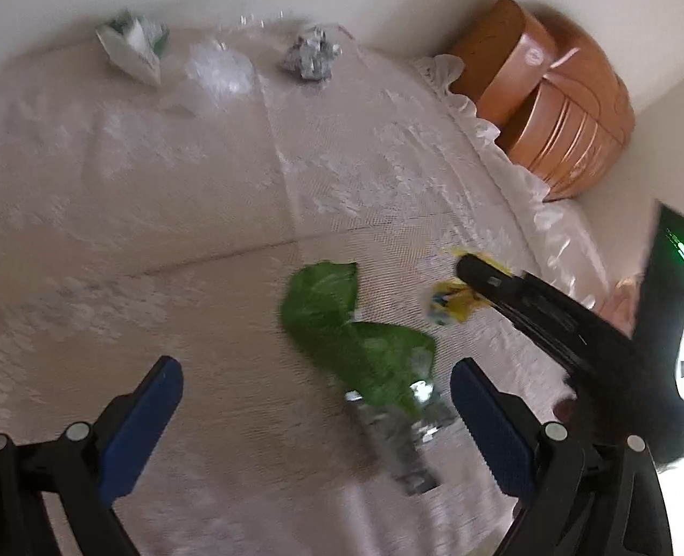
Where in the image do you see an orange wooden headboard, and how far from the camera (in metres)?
(548, 95), 0.467 metres

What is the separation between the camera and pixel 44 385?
120 mm

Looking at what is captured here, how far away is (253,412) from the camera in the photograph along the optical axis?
0.573 ft

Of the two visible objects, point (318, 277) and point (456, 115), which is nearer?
point (318, 277)

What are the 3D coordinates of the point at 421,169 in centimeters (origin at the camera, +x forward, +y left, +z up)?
(31.9, -8.2, 11.0)

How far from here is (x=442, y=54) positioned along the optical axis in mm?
446

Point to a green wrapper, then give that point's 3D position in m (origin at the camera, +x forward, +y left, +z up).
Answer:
[354,336], at (0.183, -0.007, -0.033)

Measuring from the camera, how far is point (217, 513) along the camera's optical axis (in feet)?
0.469

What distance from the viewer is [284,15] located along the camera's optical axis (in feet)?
1.001

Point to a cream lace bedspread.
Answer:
[107, 224]

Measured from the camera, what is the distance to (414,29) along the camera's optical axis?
0.386 m

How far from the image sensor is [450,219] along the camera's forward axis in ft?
1.014

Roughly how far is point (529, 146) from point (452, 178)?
38.5cm

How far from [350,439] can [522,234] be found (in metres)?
0.317

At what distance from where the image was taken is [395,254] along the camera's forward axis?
26.0 cm

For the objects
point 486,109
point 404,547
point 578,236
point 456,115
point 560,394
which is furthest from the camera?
point 578,236

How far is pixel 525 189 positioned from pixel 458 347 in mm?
255

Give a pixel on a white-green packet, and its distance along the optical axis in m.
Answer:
(133, 48), 0.181 m

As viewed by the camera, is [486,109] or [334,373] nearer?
[334,373]

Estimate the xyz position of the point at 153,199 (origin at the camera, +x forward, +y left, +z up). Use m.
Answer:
(0.187, 0.122, 0.051)

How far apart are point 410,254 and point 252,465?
0.642 feet

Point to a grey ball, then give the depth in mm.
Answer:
[311,54], 264 mm
